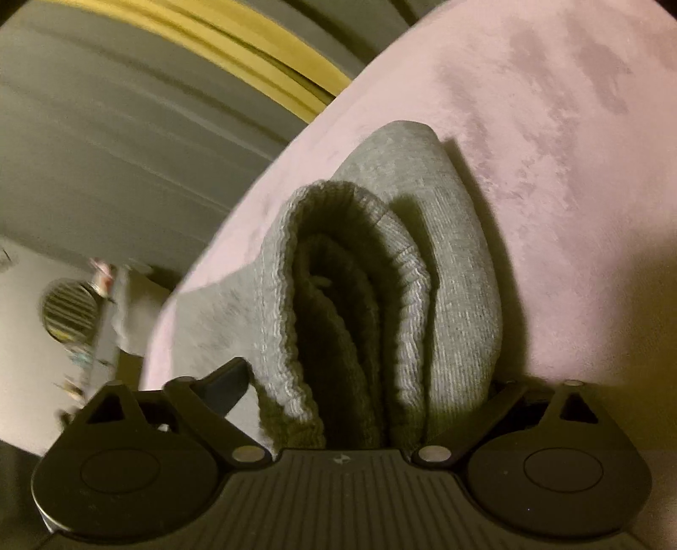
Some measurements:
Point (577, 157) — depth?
0.120 meters.
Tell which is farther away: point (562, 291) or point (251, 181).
Point (251, 181).
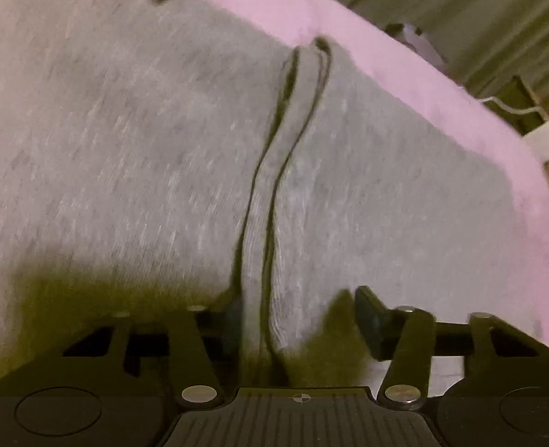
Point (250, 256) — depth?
0.143 meters.
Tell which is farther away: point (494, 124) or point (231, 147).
Point (494, 124).
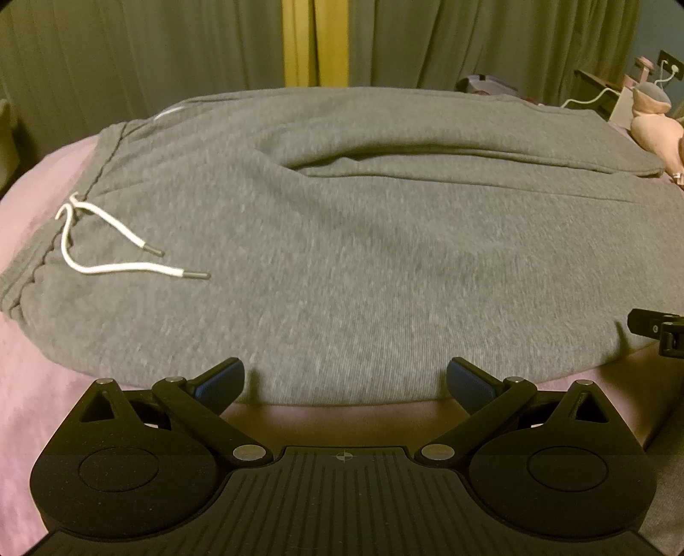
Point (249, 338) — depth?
0.175 meters.
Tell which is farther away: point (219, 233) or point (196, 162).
Point (196, 162).
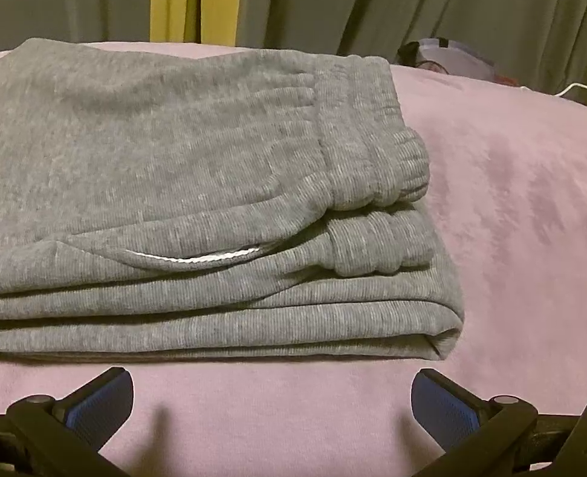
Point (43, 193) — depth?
0.236 meters.
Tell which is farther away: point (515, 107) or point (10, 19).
Point (10, 19).
